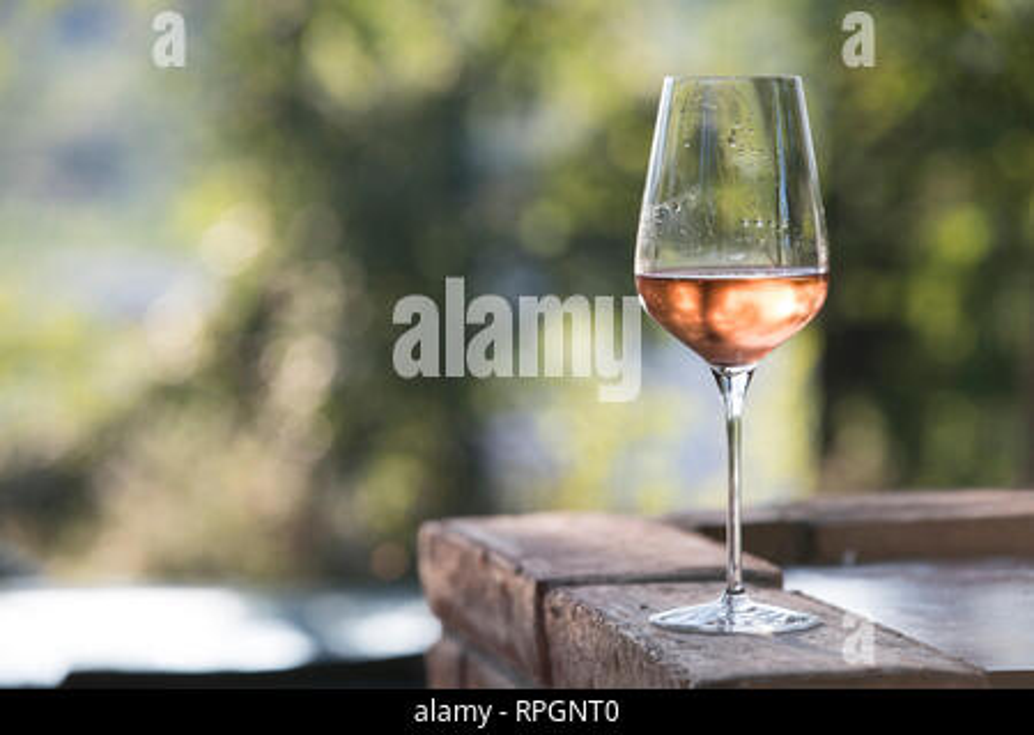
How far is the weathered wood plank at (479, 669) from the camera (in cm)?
169.2
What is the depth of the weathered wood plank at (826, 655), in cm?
137.3
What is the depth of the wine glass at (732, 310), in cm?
141.4
